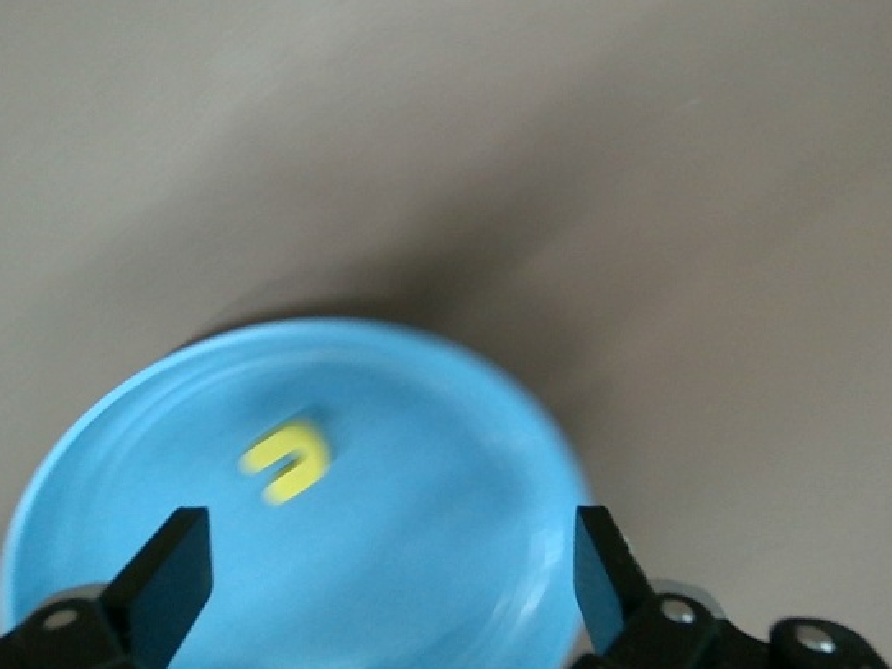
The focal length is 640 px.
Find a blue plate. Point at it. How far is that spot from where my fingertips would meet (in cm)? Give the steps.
Where the fingertips would meet: pixel (393, 522), depth ~ 16.4 cm
Blue plate: pixel (390, 489), depth ~ 23.3 cm
Forward = object depth - fingertip depth = 23.3 - 16.4 = 6.9 cm
Right of the fingertips ~ -0.6 cm
Down from the fingertips ~ 1.4 cm
Distance = sqrt(forward**2 + right**2 + down**2) = sqrt(6.9**2 + (-0.6)**2 + 1.4**2) = 7.1 cm
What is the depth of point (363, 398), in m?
0.224
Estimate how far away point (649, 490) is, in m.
0.261
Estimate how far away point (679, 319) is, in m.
0.246
